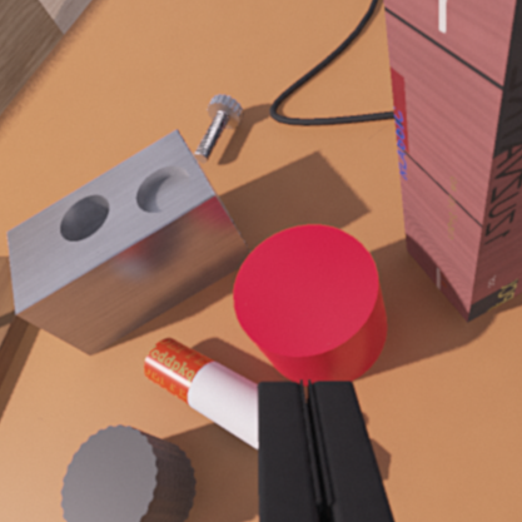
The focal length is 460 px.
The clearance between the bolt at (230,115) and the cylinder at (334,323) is 0.084 m.
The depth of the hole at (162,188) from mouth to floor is 0.005 m.
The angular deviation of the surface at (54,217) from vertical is 90 deg.
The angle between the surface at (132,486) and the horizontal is 0 deg.
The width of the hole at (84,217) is 0.023 m.
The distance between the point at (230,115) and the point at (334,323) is 0.147 m.
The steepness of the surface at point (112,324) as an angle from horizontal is 90 deg.
